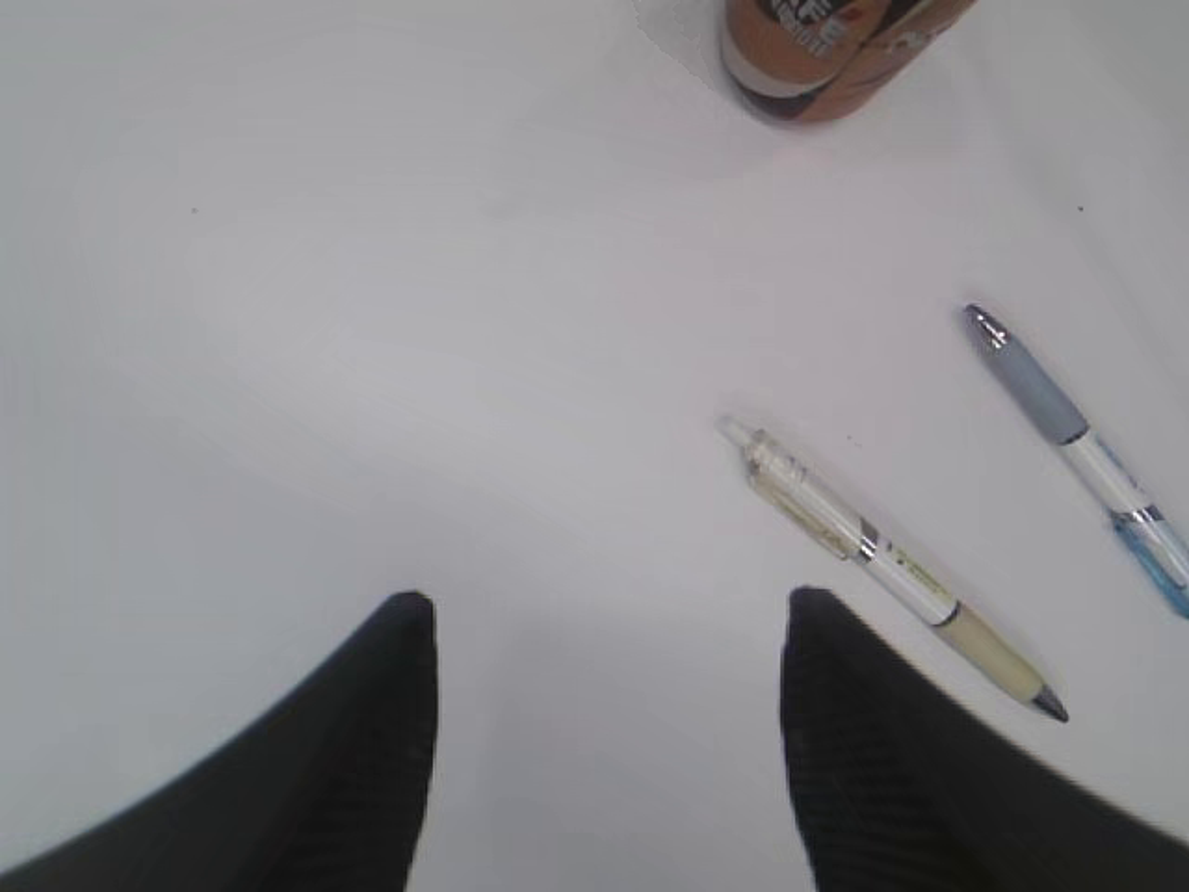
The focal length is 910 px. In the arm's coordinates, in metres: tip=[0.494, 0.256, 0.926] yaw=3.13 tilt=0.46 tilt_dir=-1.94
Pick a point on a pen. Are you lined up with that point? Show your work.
Pen: pixel (777, 474)
Where the gripper would land: (515, 551)
Error right in the picture ≈ 0.081 m
Error up in the picture ≈ 0.024 m
Picture right, in the arm's axes = (cos(yaw), sin(yaw)) = (cos(3.13), sin(3.13)) = (-1.000, 0.012)
Picture up, in the arm's axes = (-sin(yaw), cos(yaw)) = (-0.012, -1.000)
Move = error right × picture right + error up × picture up = 0.081 × (-1.000, 0.012) + 0.024 × (-0.012, -1.000) = (-0.081, -0.023) m
New position = tip + move = (0.494, 0.256) + (-0.081, -0.023) = (0.413, 0.233) m
Length of the move = √((-0.081)² + (-0.023)²) = 0.084 m
Lined up (within 0.02 m)? 0.084 ≥ 0.02, so no
